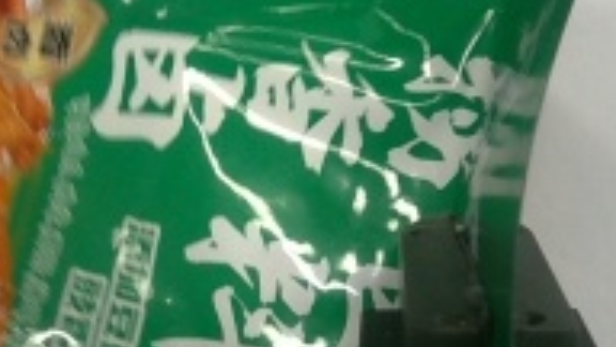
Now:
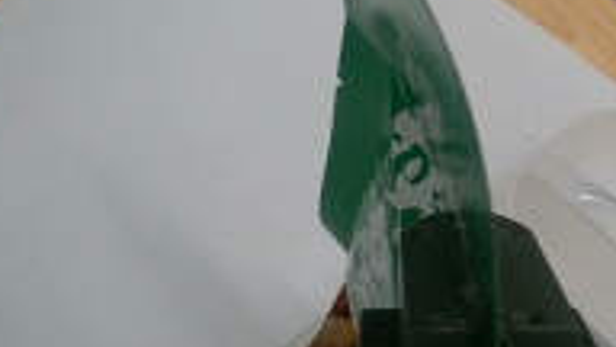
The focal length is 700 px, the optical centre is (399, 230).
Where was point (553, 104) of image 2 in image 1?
out of view
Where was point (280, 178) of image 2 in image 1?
out of view
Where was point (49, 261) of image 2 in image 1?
out of view
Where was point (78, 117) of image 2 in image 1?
out of view
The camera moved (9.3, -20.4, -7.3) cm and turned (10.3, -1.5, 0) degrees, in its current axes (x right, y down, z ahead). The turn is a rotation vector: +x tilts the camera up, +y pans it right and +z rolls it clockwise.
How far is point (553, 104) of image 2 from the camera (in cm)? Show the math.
In image 1: out of view, so can't triangulate
Depth ≈ 36.2 cm
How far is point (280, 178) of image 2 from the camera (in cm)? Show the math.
In image 1: out of view, so can't triangulate
Depth ≈ 34.6 cm
